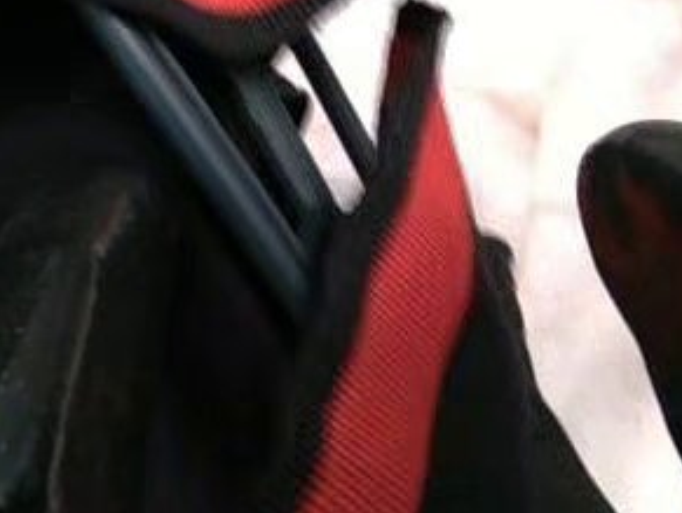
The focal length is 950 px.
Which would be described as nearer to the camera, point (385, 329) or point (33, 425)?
point (33, 425)

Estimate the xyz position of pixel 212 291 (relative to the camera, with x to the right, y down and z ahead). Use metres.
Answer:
(-0.013, 0.003, 0.094)

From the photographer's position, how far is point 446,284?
3.87 inches

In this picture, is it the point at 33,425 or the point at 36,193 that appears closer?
the point at 33,425

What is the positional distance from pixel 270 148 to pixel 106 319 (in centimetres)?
3.6

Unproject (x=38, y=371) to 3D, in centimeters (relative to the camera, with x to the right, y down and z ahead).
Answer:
(-2.0, 0.8, 6.3)

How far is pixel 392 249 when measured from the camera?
0.095 m

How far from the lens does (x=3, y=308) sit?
0.220 feet

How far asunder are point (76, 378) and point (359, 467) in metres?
0.032

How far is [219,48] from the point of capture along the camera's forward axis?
0.099m

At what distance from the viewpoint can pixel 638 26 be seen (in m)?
0.967

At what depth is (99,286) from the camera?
0.238ft

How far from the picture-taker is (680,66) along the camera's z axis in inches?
37.41

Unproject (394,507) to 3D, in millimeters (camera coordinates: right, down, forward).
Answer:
(5, 23, 90)

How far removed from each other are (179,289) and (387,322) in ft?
0.067

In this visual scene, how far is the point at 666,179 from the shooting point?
0.086 m

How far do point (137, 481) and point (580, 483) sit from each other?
67 mm

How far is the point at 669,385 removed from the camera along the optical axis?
0.085 meters

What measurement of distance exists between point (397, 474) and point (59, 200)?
0.132 feet

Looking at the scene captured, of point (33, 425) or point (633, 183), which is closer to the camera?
point (33, 425)
